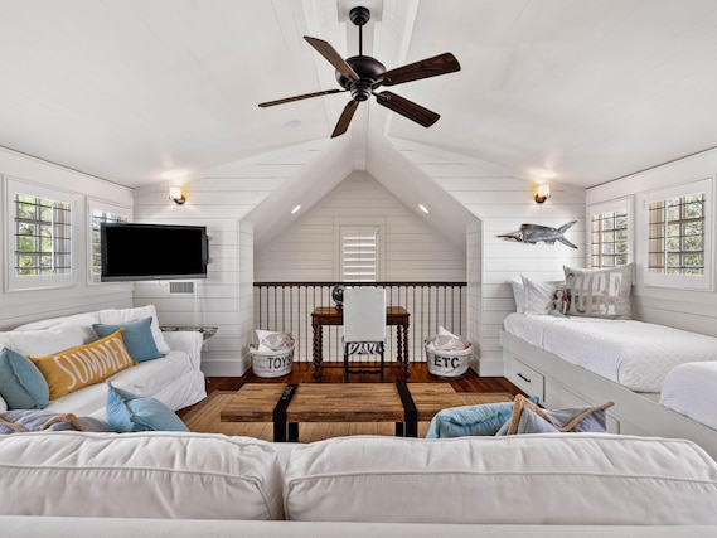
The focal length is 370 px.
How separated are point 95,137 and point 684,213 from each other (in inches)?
198

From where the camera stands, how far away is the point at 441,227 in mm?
6237

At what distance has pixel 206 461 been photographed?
83 cm

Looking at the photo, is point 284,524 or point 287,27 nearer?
point 284,524

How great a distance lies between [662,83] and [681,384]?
1.83 metres

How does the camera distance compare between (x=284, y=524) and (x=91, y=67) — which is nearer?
(x=284, y=524)

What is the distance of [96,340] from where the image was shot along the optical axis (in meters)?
3.12

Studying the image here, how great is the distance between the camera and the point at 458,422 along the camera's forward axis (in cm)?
124

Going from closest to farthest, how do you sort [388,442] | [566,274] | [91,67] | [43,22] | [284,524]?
[284,524], [388,442], [43,22], [91,67], [566,274]

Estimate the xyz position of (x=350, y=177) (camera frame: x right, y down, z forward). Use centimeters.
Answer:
(-13, -166, 675)

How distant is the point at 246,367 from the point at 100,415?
2494 millimetres

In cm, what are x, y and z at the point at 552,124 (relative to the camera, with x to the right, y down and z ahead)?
(166, -124, 318)

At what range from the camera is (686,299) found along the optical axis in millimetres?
3139

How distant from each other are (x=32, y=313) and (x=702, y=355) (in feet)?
16.6

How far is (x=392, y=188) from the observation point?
6.33 m

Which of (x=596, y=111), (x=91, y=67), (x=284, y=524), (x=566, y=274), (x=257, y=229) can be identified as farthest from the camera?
(x=257, y=229)

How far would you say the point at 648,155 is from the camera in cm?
330

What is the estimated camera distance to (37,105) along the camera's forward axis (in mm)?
2498

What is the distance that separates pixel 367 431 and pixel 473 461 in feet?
7.97

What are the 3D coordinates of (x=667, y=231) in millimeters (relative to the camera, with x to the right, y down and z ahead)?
(2808, -344, 3373)

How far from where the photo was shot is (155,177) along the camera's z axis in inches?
170

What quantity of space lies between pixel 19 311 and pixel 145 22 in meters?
2.55

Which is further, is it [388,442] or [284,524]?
[388,442]
